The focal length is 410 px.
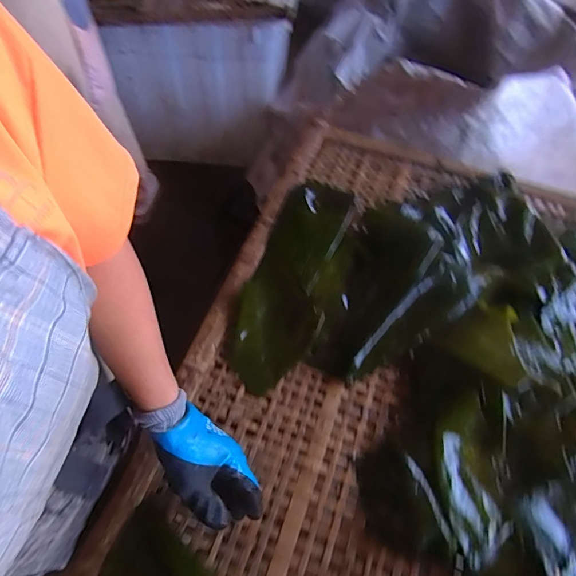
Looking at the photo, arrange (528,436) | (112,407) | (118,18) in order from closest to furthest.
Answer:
(112,407) < (528,436) < (118,18)

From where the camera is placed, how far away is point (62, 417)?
0.249 meters

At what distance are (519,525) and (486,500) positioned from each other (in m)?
0.043

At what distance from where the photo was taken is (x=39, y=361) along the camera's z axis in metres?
0.223

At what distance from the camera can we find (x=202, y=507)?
42.8cm

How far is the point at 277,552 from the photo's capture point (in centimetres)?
49.3

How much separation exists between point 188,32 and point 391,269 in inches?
38.69

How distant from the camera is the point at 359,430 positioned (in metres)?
0.574

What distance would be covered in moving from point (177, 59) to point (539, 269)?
3.815ft

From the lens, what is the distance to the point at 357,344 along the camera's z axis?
61.7 cm

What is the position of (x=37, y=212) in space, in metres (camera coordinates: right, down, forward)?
(-0.136, -0.041, 0.224)

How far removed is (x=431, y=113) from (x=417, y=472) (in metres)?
0.726

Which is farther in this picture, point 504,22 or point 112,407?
point 504,22

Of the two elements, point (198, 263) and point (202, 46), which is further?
point (198, 263)

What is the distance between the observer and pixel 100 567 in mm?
479

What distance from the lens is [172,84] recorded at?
4.377 ft

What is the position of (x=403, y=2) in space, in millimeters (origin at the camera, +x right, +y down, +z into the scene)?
(406, -1001, 1446)

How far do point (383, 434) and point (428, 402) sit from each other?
7.8cm

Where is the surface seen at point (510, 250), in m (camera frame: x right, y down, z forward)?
(0.373, -0.063, 0.694)

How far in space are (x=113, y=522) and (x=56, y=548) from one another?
0.062 meters

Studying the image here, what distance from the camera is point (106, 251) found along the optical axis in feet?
1.095

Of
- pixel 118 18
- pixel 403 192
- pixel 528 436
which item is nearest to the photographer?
pixel 528 436

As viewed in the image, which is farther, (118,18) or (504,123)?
(118,18)
